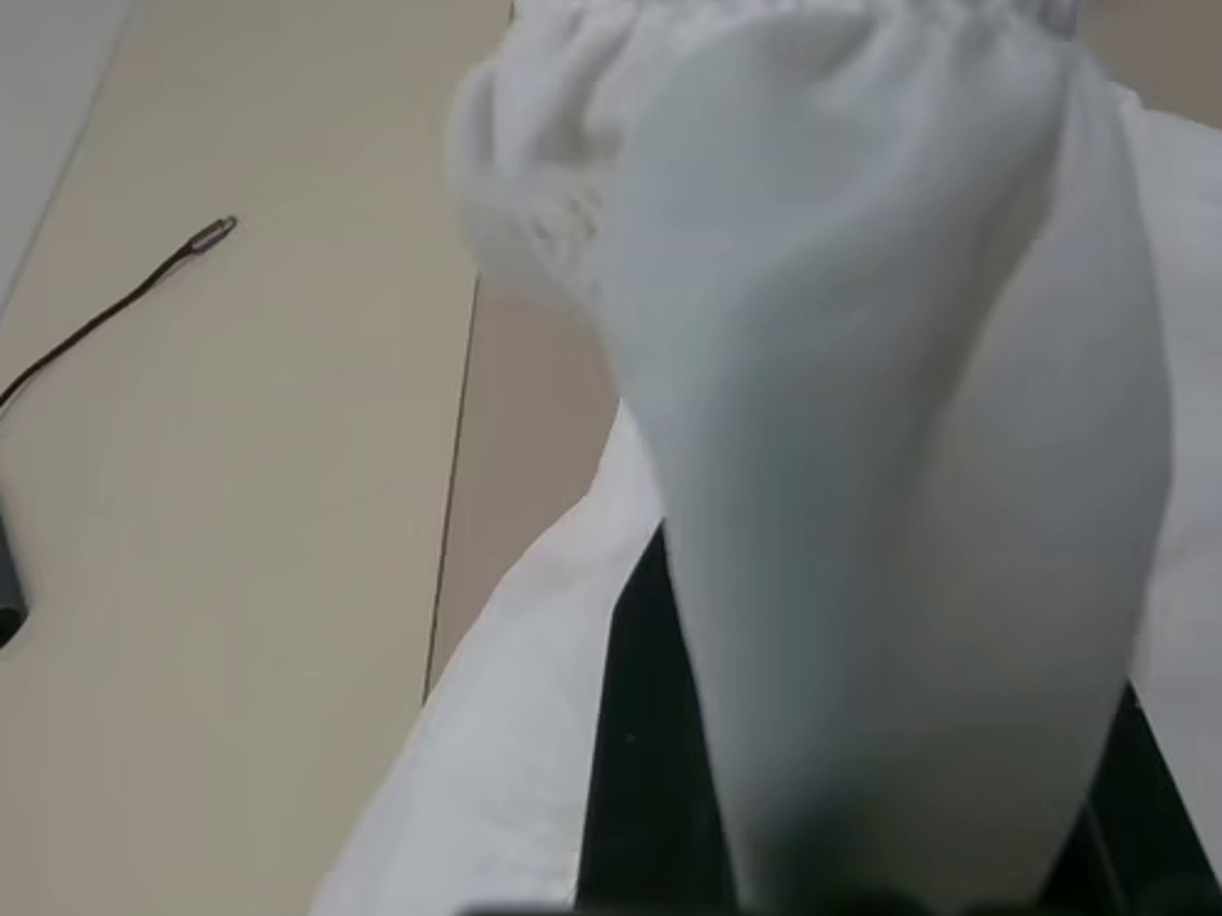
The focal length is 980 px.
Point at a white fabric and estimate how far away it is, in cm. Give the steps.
Location: (788, 117)
Edge pixels: (616, 366), (1149, 264)
Span in pixels = √((1149 − 616)² + (366 − 264)²) = 543 px
Actual span ≈ 3.9 cm
Depth = focal length × actual span ÷ span in pixels = 980 × 3.9 ÷ 543 = 7.0 cm
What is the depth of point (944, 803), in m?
0.067
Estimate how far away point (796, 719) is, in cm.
6.5
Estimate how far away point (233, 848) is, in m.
0.301
